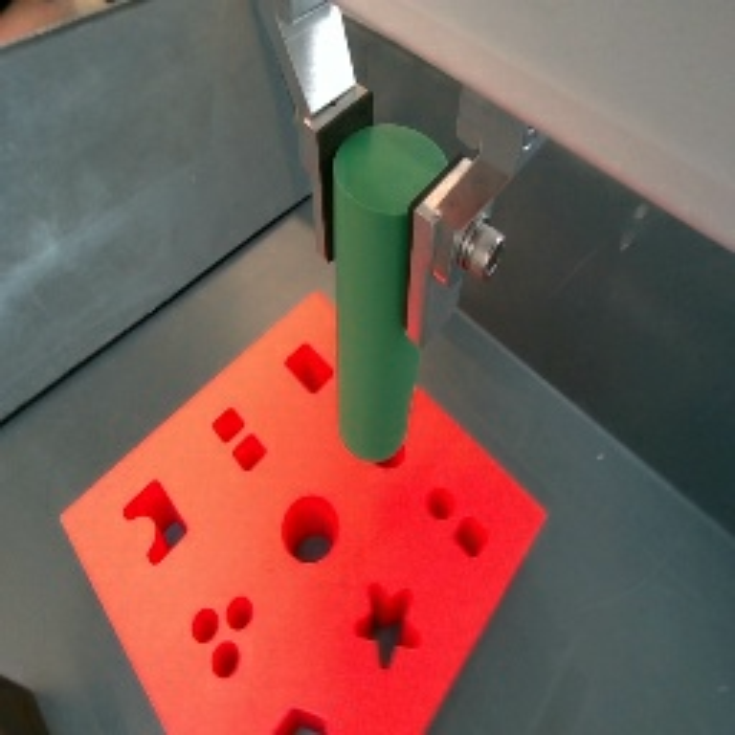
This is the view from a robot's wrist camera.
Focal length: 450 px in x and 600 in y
> How far back from the lens is the spot at (x=190, y=122)? Reply in plain English.
The camera sees the spot at (x=190, y=122) at a depth of 18.4 inches.
> Of the spot at (x=483, y=245) and the spot at (x=681, y=509), which lies nearer to the camera? Reply in plain English.
In the depth comparison of the spot at (x=483, y=245) and the spot at (x=681, y=509), the closer one is the spot at (x=483, y=245).
> How far is the spot at (x=93, y=279) from me, looking through this camera? Reply in plain English.
The spot at (x=93, y=279) is at a depth of 16.2 inches.
